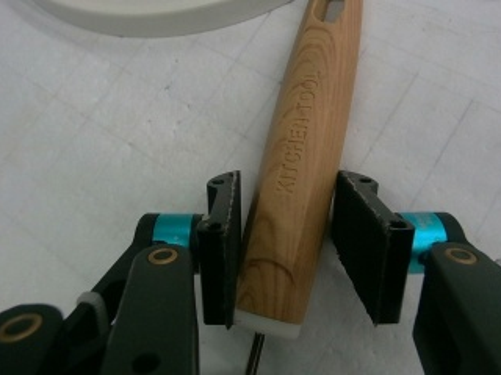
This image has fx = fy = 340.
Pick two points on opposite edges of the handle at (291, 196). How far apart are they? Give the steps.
Physical span ≈ 9.3 cm
Opposite edges: (266, 317), (329, 22)
Span in pixels = √((329 - 266)² + (317 - 22)²) = 302 px
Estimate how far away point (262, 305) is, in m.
0.092
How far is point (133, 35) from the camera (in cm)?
13.5
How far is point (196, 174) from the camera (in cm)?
11.8
